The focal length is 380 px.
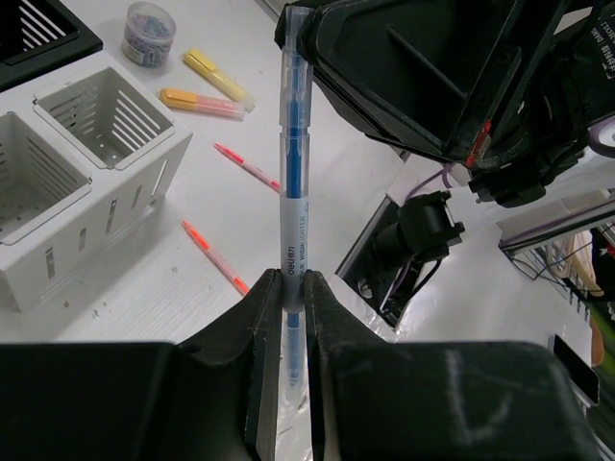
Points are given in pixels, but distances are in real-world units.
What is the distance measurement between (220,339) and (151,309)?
1.164 ft

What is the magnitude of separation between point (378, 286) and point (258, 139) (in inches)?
11.22

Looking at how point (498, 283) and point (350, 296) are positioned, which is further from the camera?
point (498, 283)

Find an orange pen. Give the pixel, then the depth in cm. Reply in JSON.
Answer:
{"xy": [213, 255], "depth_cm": 45.3}

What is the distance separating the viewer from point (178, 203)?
0.457 meters

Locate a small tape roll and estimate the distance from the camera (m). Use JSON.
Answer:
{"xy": [146, 32], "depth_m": 0.466}

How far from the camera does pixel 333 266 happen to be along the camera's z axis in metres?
0.548

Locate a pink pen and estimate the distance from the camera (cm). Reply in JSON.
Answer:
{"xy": [248, 166], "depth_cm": 52.6}

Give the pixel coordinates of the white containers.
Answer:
[96, 154]

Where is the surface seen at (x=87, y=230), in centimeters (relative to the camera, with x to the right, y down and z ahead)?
(-18.7, -0.4, 31.3)

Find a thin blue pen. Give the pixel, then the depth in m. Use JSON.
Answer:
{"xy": [292, 162], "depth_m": 0.129}

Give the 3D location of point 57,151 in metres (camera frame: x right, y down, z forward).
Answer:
(-0.191, -0.064, 0.281)

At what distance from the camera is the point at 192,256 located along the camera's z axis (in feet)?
1.450

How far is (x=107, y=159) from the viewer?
419 mm

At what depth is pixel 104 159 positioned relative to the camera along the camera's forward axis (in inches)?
16.42

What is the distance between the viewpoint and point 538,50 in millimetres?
154

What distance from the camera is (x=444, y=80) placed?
141 mm

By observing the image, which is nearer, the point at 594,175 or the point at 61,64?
the point at 61,64

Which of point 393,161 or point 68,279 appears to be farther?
point 393,161

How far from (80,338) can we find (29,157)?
0.557 feet

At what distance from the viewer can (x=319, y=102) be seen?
66.6cm

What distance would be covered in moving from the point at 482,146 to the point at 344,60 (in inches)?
2.94
